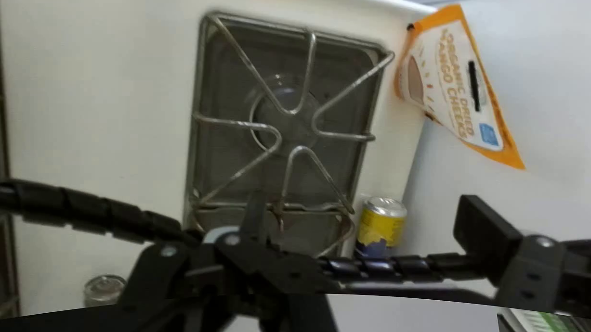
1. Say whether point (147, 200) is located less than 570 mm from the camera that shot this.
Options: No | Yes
Yes
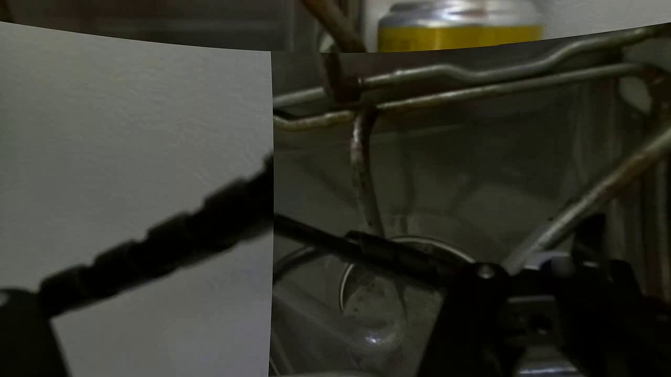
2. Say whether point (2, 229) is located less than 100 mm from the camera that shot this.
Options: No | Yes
No
